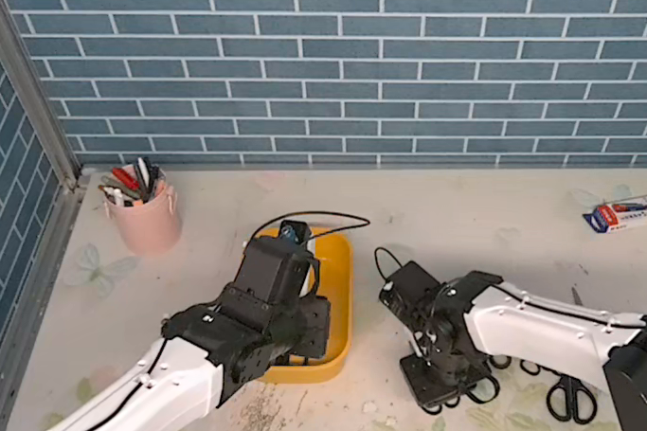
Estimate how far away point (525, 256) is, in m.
1.116
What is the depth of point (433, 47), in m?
1.074
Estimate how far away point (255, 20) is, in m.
1.046
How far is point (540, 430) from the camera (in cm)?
93.5
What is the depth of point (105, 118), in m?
1.195
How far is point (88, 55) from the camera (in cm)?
109.1
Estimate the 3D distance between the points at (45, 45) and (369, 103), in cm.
51.1
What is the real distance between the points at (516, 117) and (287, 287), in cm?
66.2
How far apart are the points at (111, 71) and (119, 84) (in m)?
0.025
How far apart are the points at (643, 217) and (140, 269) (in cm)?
82.1
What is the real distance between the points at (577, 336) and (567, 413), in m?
0.386
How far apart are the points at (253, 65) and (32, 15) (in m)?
0.328
